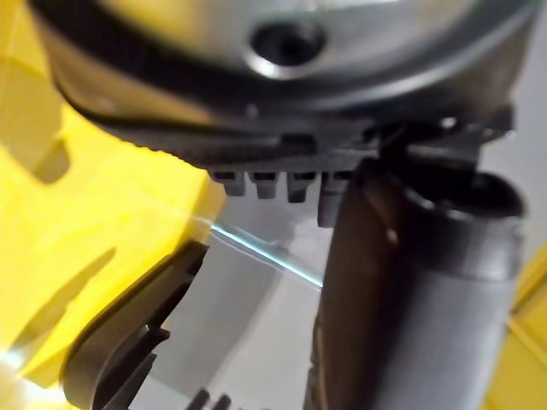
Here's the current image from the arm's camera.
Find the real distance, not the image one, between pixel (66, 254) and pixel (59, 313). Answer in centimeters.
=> 5.5 cm.
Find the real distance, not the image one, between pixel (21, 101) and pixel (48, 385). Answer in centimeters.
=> 23.5 cm.
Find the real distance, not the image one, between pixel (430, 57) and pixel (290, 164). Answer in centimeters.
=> 3.7 cm.
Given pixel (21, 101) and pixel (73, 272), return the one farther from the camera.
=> Pixel (73, 272).
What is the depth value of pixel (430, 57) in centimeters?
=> 4.1 cm.
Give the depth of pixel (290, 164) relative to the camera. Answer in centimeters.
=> 6.9 cm.
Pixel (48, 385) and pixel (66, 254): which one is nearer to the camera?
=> Pixel (66, 254).
